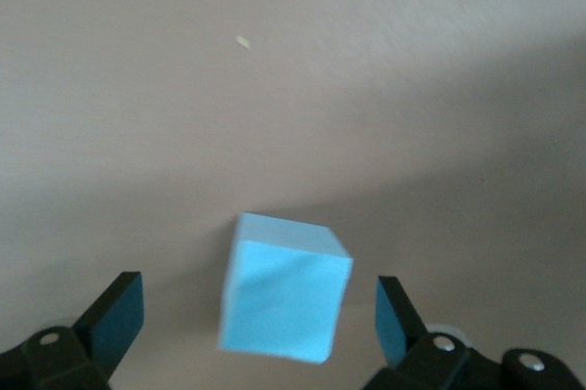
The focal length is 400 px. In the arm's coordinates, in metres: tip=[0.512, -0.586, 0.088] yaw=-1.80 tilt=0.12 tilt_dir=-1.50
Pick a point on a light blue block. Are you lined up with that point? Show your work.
Light blue block: at (289, 267)
Spot straight below the gripper: (256, 272)
Offset right in the image ~ 0.016 m
Offset up in the image ~ 0.002 m
Image right, in the arm's axes = (cos(yaw), sin(yaw)) = (cos(-1.80), sin(-1.80)) = (-0.227, -0.974)
Image up, in the arm's axes = (-sin(yaw), cos(yaw)) = (0.974, -0.227)
Move = offset right * image right + offset up * image up = 0.016 * (-0.227, -0.974) + 0.002 * (0.974, -0.227) = (-0.002, -0.016) m
Goal = tip + move = (0.512, -0.586) + (-0.002, -0.016) = (0.510, -0.602) m
Distance to move = sqrt((-0.002)**2 + (-0.016)**2) = 0.016 m
Lined up (within 0.02 m)? 0.016 < 0.02, so yes
